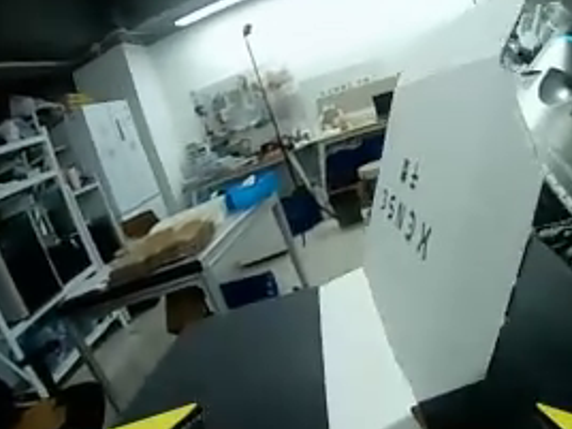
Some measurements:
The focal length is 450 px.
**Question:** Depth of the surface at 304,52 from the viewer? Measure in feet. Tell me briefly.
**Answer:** Its depth is about 14.8 feet.

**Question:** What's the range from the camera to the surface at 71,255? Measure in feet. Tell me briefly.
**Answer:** Roughly 10.4 feet.

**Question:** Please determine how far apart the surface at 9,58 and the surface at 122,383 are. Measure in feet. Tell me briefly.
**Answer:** About 10.0 feet.

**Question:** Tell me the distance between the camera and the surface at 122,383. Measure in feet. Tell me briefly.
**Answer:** The depth is 8.2 feet.

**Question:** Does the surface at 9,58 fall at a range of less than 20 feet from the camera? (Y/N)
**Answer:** Y

